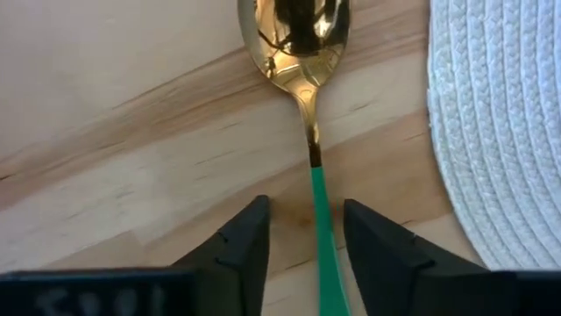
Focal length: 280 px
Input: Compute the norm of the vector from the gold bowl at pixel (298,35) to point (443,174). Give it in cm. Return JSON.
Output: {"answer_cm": 6.8}
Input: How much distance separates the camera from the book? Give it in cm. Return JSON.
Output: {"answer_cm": null}
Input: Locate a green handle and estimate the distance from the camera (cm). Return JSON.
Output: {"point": [321, 219], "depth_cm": 10.3}
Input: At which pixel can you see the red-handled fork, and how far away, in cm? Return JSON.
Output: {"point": null, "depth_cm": null}
